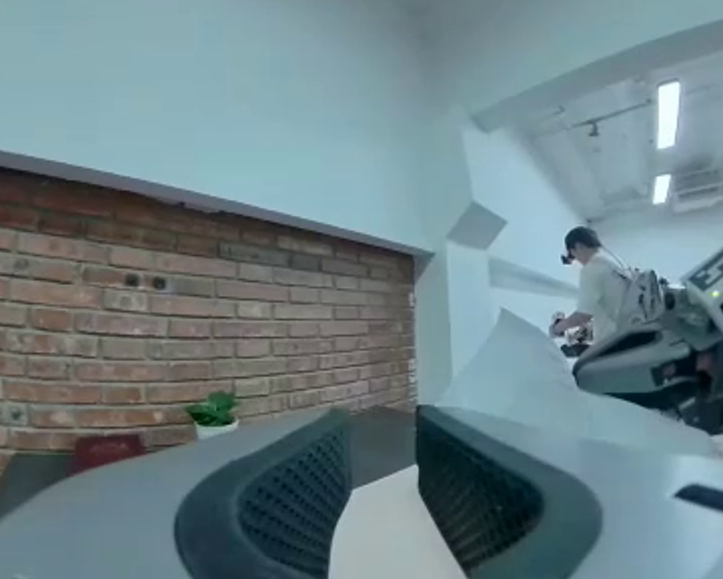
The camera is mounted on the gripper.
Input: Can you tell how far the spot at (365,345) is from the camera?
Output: 1.215 m
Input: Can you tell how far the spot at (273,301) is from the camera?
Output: 0.975 m
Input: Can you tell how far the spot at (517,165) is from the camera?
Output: 2.456 m
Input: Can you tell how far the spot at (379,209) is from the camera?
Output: 1.155 m
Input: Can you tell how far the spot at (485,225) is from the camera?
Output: 1.412 m
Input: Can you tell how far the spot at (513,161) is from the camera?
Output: 2.401 m
